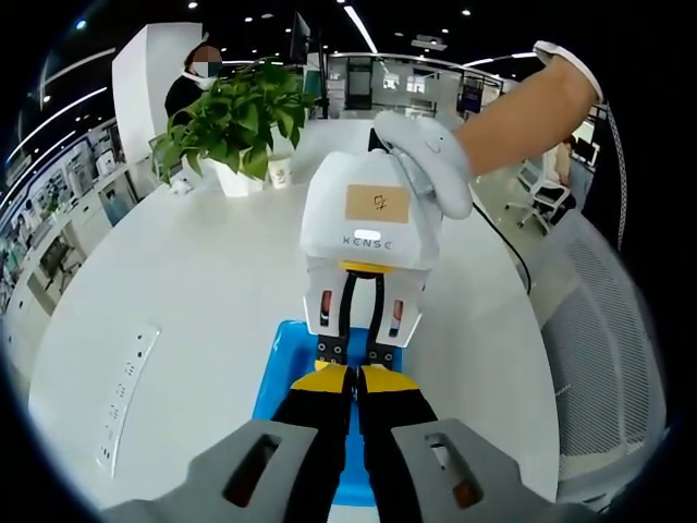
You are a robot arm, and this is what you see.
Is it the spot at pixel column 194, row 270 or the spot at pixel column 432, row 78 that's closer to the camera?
The spot at pixel column 194, row 270 is nearer.
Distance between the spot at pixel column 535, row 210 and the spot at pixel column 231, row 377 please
roughly 2540 millimeters
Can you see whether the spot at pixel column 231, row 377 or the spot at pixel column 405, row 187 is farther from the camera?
The spot at pixel column 231, row 377 sits farther back.
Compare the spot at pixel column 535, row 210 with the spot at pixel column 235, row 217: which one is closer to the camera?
The spot at pixel column 235, row 217 is closer to the camera.
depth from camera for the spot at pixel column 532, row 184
About 1505 millimeters.
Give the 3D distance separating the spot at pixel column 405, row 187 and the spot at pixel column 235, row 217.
Estimated: 467 millimeters.
